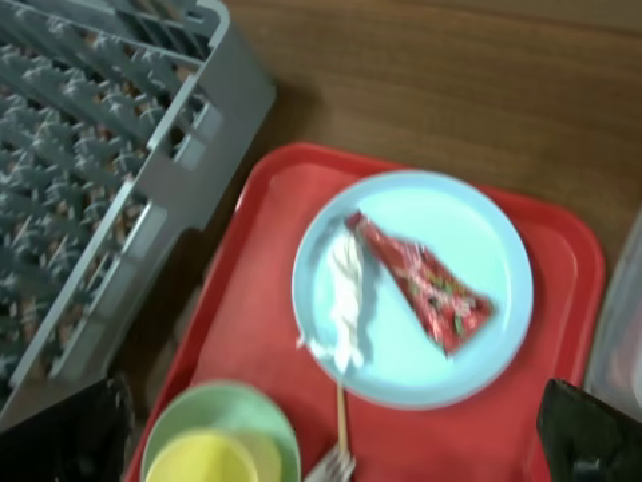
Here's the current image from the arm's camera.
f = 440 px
Q1. How far are the pincers' tips from the plate at <428, 209>?
A1. 0.287 m.

